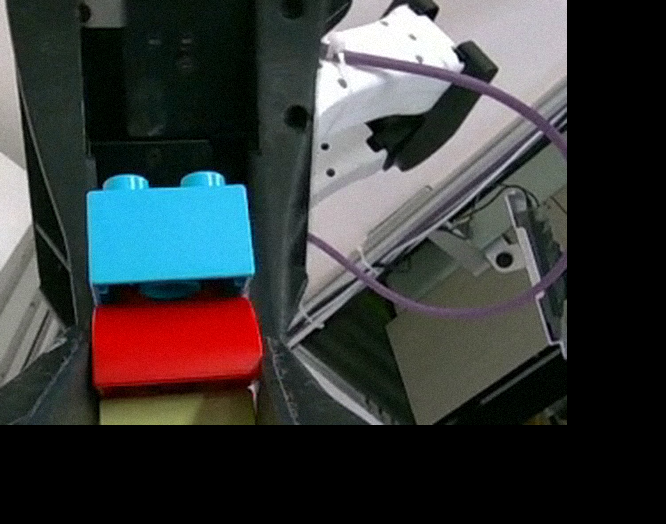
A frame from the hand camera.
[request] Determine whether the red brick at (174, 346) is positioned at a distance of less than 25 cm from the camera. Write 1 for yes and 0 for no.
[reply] 1
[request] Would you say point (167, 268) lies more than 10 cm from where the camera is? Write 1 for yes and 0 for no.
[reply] 1
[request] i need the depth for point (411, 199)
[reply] 89.3 cm
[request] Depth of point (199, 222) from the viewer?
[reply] 13.6 cm
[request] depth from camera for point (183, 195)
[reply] 13.8 cm
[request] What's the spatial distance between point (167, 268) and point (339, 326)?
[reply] 394.3 cm
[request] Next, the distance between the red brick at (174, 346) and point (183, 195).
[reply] 3.0 cm
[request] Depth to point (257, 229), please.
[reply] 19.7 cm
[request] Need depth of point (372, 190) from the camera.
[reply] 88.8 cm
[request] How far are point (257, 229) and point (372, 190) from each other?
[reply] 70.1 cm
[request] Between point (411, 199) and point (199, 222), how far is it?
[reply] 77.7 cm
